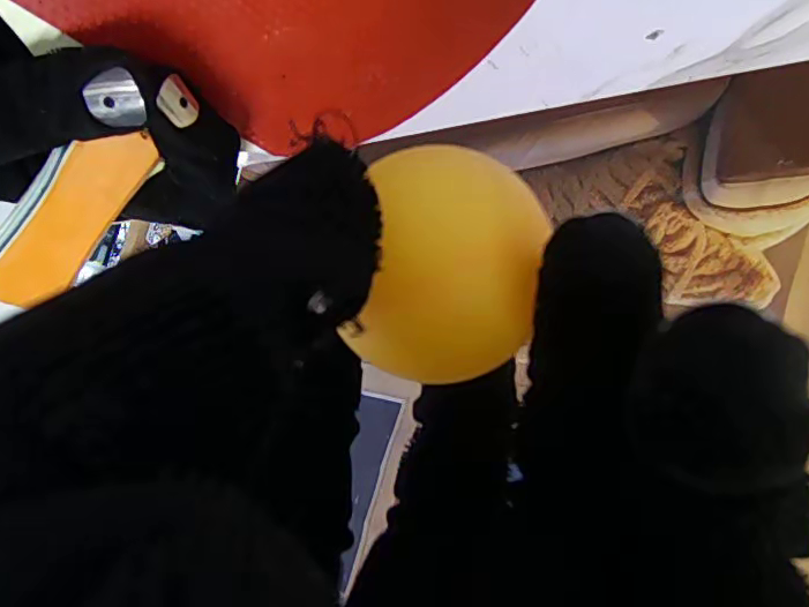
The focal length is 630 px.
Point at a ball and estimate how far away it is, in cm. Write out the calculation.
Location: (443, 327)
Endpoints: (428, 383), (469, 149)
Size in the image = sqrt((469 - 428)^2 + (383 - 149)^2) = 238 px
Physical size: about 4.4 cm
Distance = focal length * physical size / size in the image = 630 * 4.4 / 238 = 11.6 cm
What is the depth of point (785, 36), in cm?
37.3
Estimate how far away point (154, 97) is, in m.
0.158
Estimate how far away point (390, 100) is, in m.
0.178
